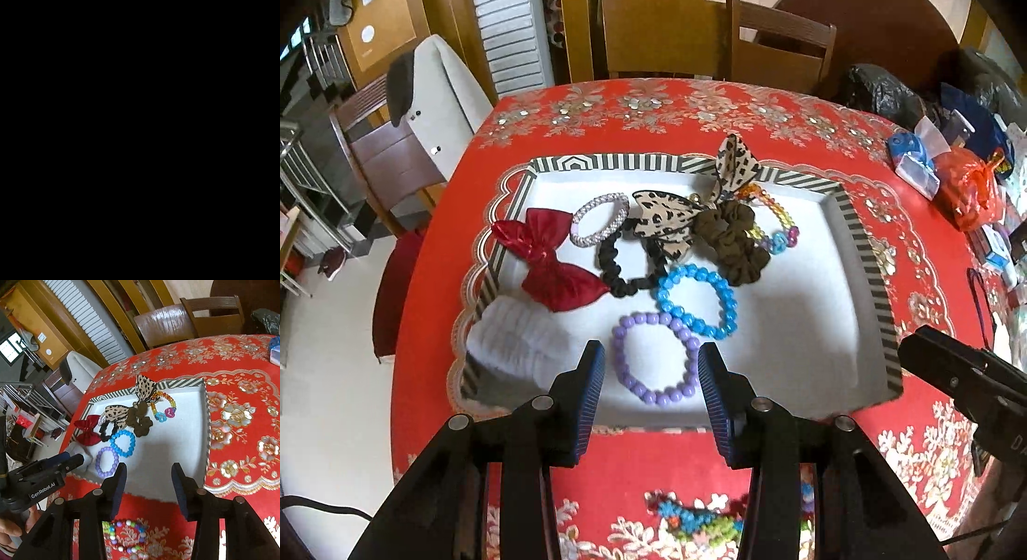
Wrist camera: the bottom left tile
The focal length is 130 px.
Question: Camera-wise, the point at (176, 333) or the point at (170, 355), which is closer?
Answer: the point at (170, 355)

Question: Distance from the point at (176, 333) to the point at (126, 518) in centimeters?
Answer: 97.0 cm

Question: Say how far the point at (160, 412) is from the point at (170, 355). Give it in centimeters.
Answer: 26.2 cm

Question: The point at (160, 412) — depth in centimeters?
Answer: 27.1 cm

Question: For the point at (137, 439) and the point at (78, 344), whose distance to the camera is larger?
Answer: the point at (78, 344)

